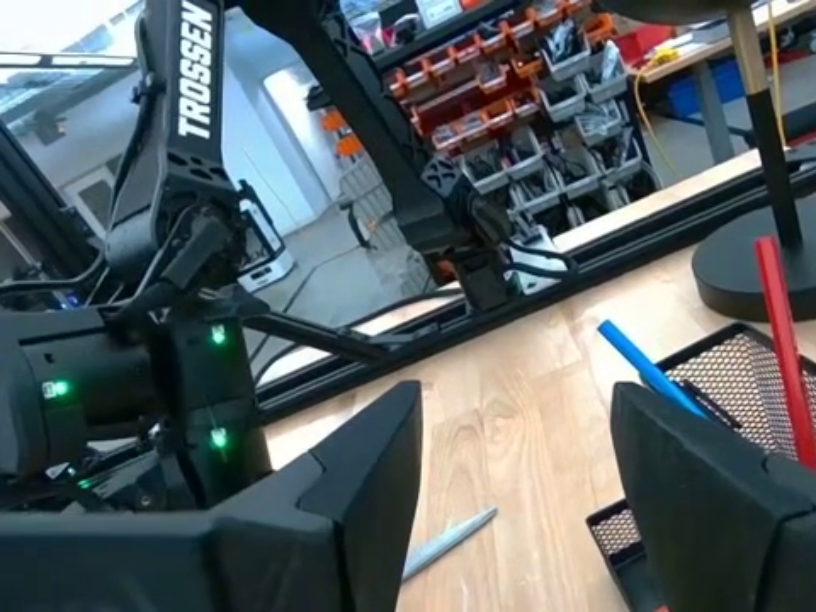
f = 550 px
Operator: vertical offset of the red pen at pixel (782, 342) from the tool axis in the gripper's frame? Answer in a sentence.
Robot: You'd move 3 centimeters down.
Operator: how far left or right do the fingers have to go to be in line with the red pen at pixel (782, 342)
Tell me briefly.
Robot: Estimate: 11 centimeters right.
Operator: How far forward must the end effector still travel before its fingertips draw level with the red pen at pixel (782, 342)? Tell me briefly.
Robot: Looks like 10 centimeters.
